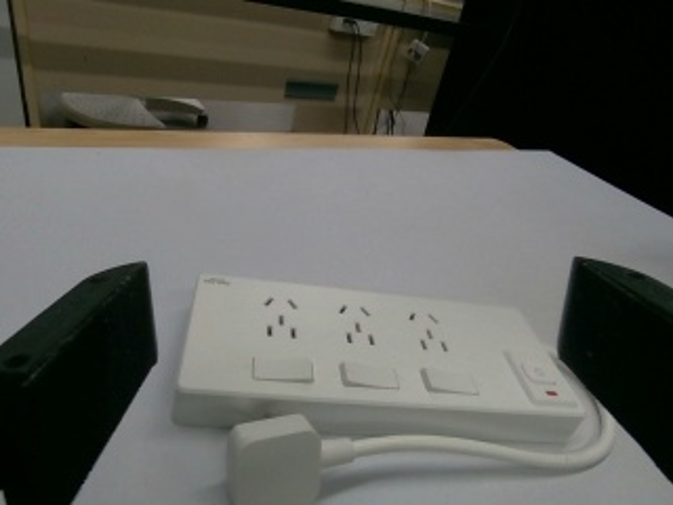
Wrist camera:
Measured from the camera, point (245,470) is 172 millimeters away.
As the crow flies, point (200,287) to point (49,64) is 1464 millimeters.
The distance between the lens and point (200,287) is 257 millimeters.
